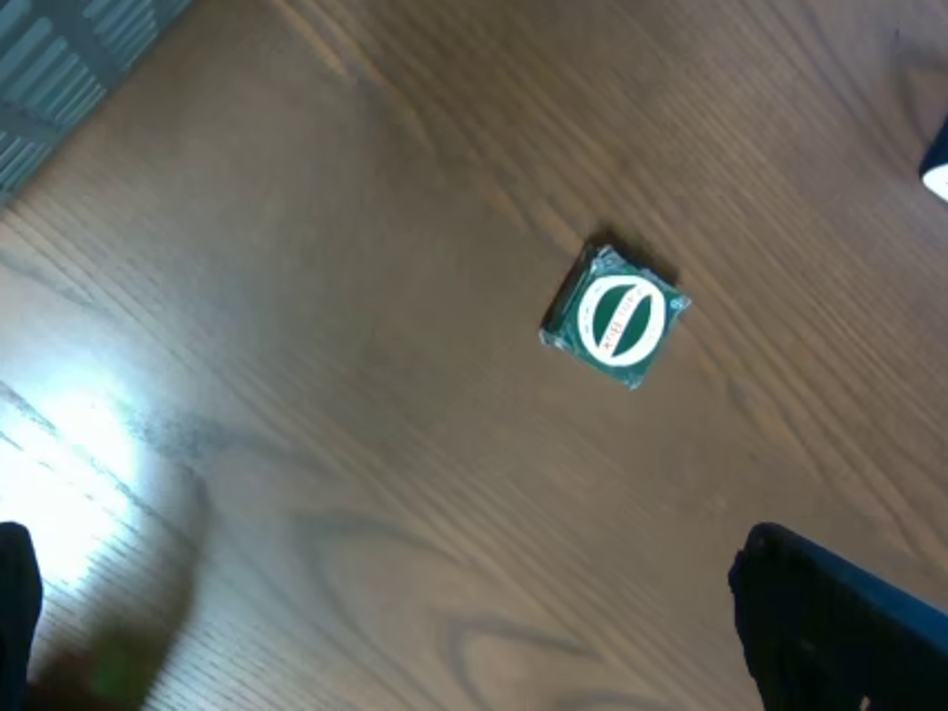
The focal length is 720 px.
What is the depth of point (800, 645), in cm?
7.7
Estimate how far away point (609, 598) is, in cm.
46.3
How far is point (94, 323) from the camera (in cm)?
38.6
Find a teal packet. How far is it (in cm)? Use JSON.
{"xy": [613, 312], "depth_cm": 41.2}
